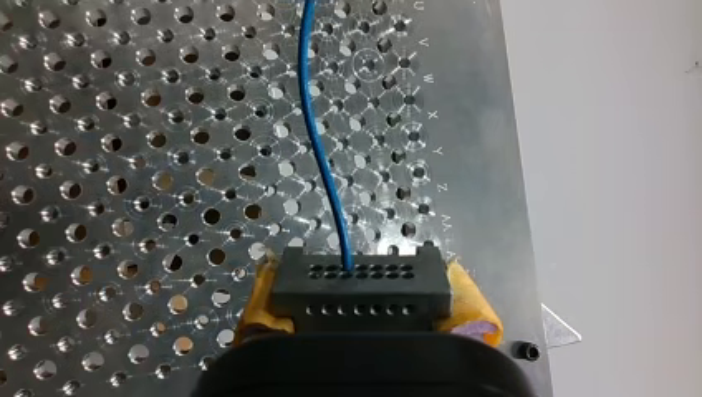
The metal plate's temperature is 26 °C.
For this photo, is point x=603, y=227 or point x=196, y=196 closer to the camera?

point x=196, y=196

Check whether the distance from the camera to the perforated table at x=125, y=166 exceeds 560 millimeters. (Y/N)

N

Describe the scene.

A metal plate full of round holes is seen from above, with letters printed along one side. A thin blue strand runs down to a dark grey block with rows of holes, which has yellow-orange material on both sides. A plain pale surface lies to the right.

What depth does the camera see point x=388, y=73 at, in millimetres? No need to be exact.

268

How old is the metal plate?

Can't tell from the photo.

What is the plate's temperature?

The metal plate is at 26 °C.

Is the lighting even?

No, there are bright reflections on the shiny metal and darker areas elsewhere.

